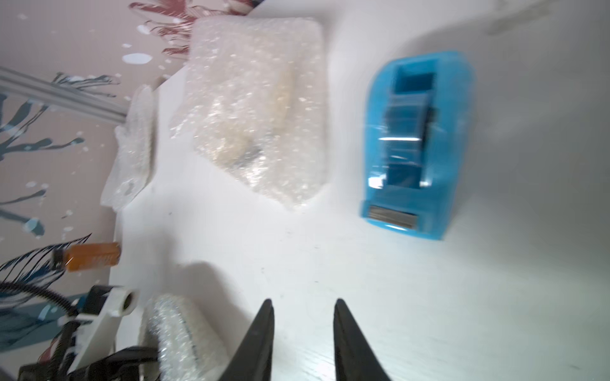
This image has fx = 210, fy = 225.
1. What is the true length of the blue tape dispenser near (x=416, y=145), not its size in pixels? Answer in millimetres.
93
